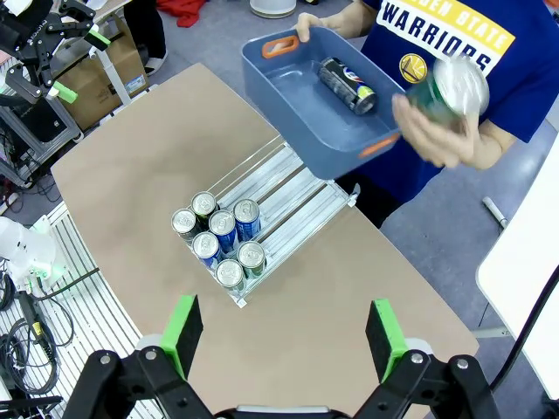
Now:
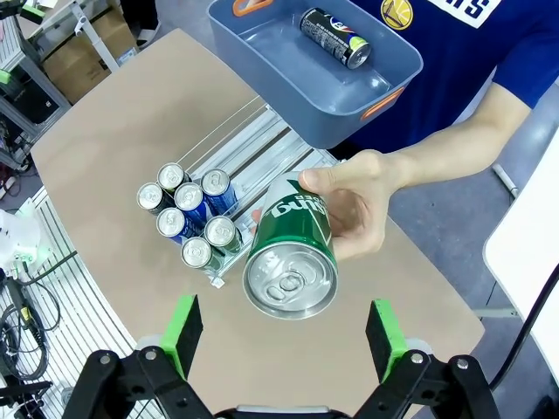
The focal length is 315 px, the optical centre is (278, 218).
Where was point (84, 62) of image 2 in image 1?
[94, 85]
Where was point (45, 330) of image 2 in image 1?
[57, 346]
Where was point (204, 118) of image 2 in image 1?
[227, 151]
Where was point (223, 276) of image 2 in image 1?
[246, 296]
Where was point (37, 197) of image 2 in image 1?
[53, 215]
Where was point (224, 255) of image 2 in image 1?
[247, 277]
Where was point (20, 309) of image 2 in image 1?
[32, 324]
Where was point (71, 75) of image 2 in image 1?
[80, 97]
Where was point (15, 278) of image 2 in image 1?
[28, 292]
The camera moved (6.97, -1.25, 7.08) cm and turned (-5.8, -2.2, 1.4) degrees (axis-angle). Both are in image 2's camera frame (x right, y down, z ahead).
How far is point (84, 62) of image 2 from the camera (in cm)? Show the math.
Same point in image 1: (94, 85)
Lens distortion: too large to triangulate
Depth ~ 148.6 cm
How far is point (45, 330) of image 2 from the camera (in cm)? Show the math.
Same point in image 1: (57, 346)
Lens distortion: too large to triangulate
Depth ~ 71.7 cm
